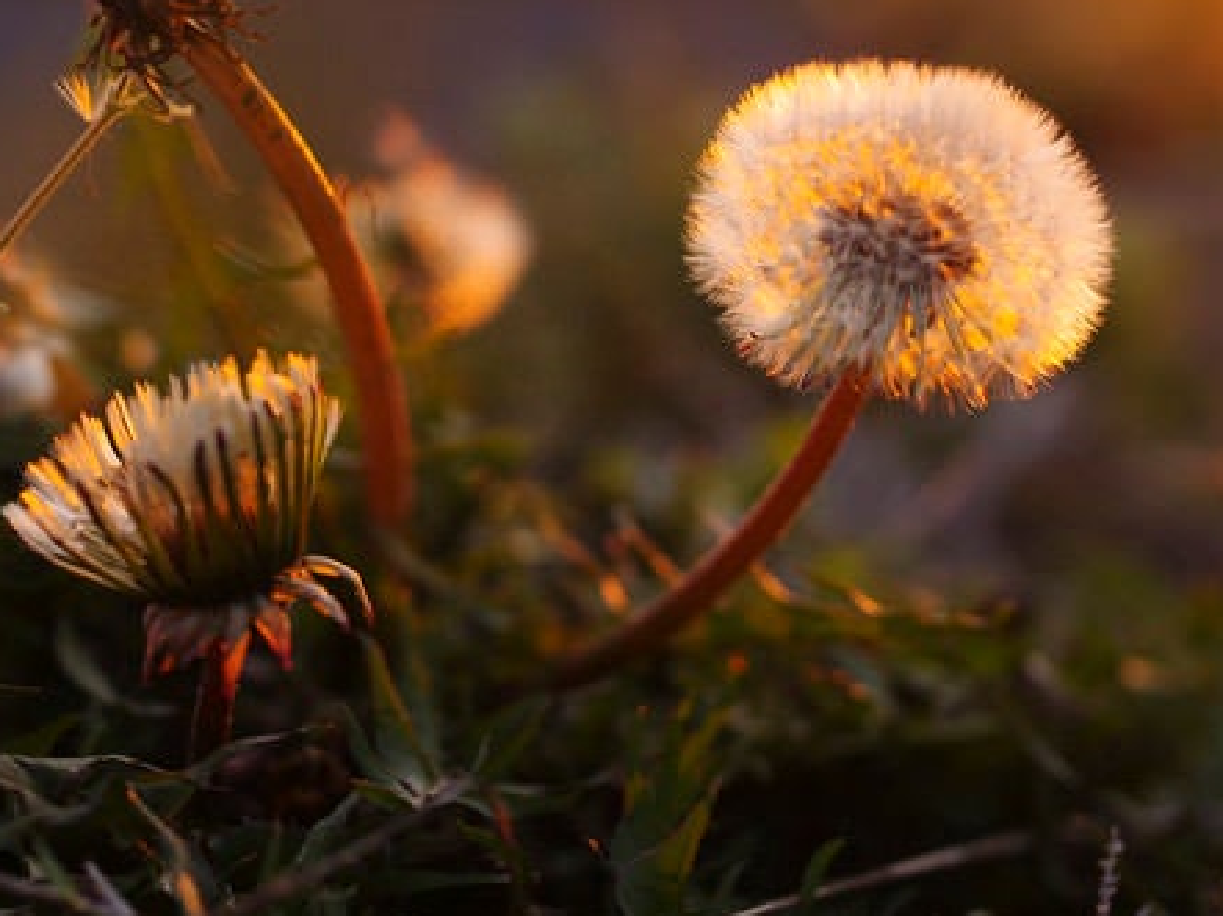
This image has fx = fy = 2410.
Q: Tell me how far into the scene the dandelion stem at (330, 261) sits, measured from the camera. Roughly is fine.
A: 21 cm.
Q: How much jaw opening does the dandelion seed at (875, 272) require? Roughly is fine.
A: 3 cm.
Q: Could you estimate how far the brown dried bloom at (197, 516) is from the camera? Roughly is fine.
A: 18 cm.
